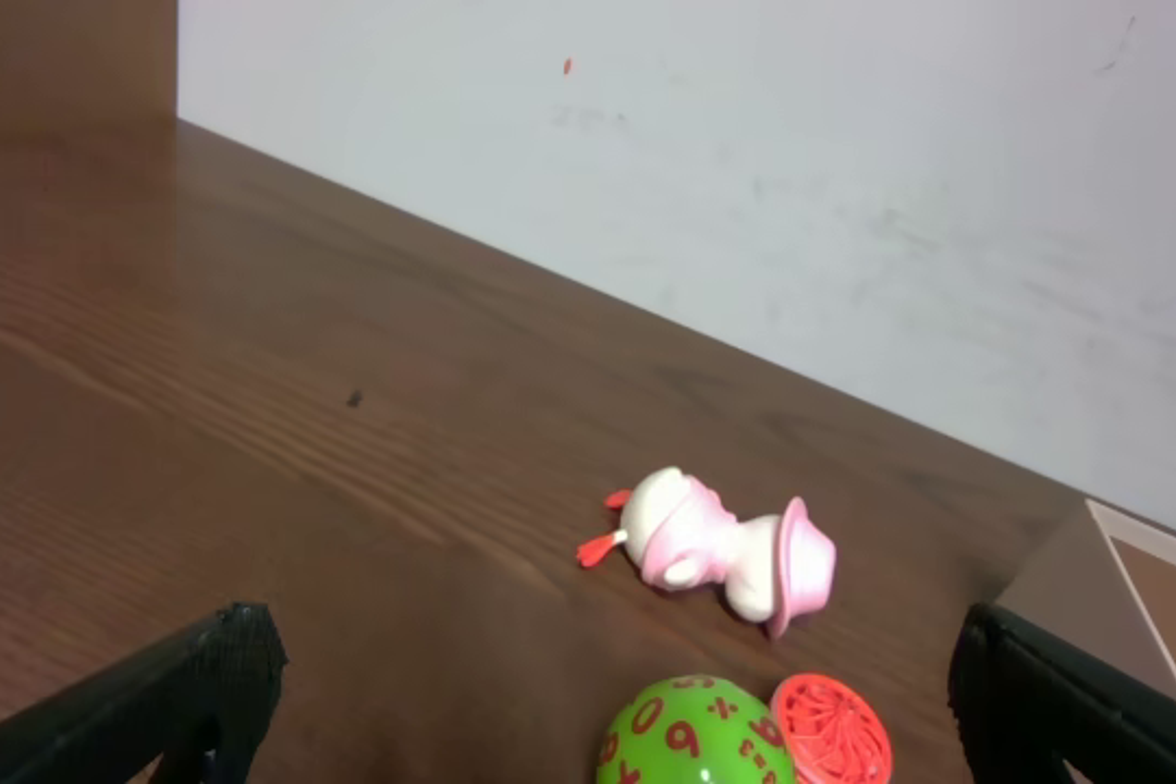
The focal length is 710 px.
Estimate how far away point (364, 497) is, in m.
0.341
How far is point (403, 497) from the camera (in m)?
0.348
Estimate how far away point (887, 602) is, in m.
0.399
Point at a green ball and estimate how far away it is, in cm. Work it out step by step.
Location: (697, 737)
Edge pixels: (608, 729), (778, 729)
Size in pixels = 778 - 608 = 170 px
Actual size: about 5.5 cm
Distance from the camera = focal length * actual size / size in pixels = 710 * 5.5 / 170 = 23.0 cm
